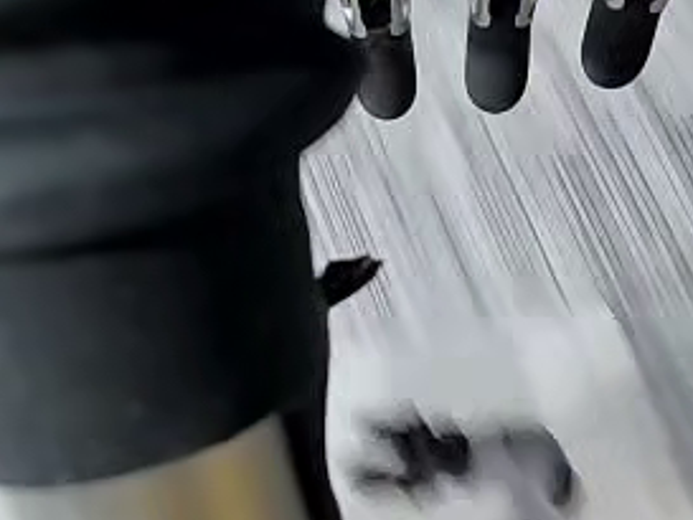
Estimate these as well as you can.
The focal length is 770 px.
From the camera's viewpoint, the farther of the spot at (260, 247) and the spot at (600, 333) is the spot at (600, 333).
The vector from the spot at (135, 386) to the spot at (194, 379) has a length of 0.5cm.
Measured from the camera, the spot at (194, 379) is 6.7cm away.
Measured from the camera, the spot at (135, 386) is 6.6cm away.
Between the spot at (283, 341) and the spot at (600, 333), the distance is 58.0cm.
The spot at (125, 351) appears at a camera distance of 6.4cm.
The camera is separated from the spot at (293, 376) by 7.3cm.
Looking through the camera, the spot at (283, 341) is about 7.2cm away.
